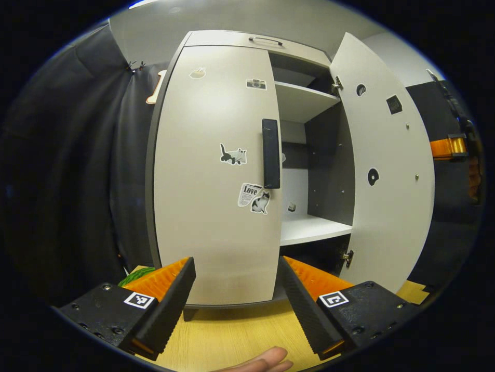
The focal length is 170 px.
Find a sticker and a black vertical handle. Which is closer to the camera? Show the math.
Sticker: pixel (232, 156), depth ≈ 30.0 cm
Black vertical handle: pixel (269, 124), depth ≈ 27.2 cm
Depths: 27.2 < 30.0
Answer: black vertical handle
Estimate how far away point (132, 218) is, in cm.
66.5
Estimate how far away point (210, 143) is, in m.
0.294
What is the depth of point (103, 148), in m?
0.562
